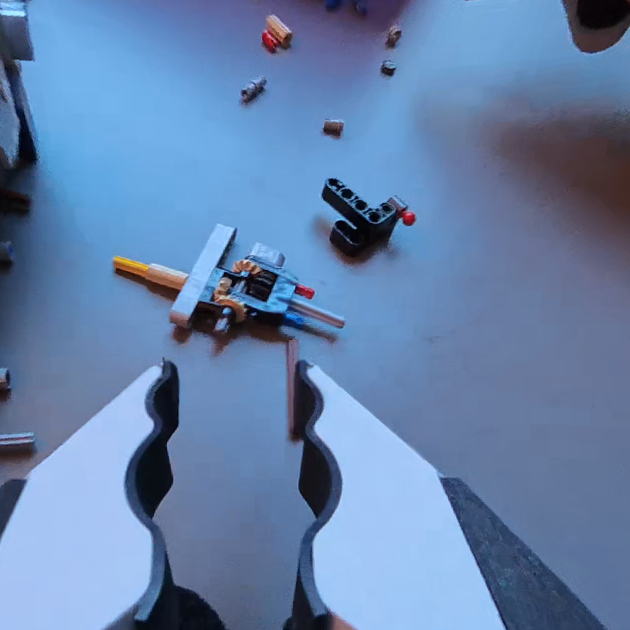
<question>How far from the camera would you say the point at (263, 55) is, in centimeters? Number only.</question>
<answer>31.3</answer>
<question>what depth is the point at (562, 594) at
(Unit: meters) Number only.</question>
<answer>0.073</answer>
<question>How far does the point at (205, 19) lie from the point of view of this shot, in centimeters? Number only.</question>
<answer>31.9</answer>
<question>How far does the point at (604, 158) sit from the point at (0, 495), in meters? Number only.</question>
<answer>0.338</answer>
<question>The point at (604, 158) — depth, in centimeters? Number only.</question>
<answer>32.8</answer>
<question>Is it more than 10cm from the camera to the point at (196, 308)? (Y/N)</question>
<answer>Y.</answer>
